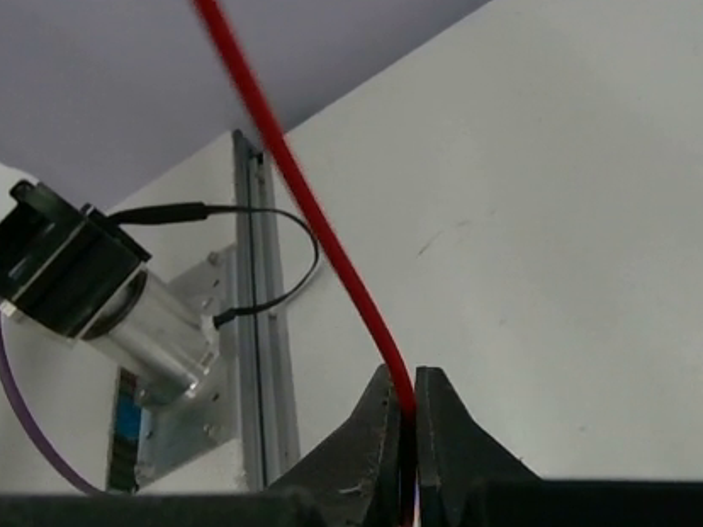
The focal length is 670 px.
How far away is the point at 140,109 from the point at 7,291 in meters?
0.34

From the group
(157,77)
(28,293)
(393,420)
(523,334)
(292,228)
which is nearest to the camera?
(393,420)

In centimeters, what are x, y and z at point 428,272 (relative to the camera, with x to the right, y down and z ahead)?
(5.2, 0.6, 44.3)

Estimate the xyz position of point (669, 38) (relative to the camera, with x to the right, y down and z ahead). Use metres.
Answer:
(0.224, -0.159, 0.453)

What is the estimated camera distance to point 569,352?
0.35 metres

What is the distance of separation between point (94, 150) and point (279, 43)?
0.748ft

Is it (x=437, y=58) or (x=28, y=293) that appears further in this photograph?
(x=437, y=58)

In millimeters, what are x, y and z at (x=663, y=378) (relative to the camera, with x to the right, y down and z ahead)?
(150, 55, 308)

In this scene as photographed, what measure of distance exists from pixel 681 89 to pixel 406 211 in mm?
205

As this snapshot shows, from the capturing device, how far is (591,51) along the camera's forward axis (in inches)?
19.38

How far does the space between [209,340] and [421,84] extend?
290 millimetres

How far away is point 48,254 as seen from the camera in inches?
16.05

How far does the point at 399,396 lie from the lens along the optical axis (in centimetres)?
13.1

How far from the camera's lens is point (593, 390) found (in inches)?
12.77

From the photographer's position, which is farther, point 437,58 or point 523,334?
point 437,58

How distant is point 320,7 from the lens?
2.135 feet

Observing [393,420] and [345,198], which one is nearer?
[393,420]

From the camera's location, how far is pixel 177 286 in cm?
58.3

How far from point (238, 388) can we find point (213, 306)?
9.1 cm

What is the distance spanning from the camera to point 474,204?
45.9 cm

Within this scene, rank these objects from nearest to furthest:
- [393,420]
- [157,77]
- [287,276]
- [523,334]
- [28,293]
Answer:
[393,420], [523,334], [28,293], [287,276], [157,77]

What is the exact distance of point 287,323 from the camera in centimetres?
49.4

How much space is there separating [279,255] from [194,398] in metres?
0.14
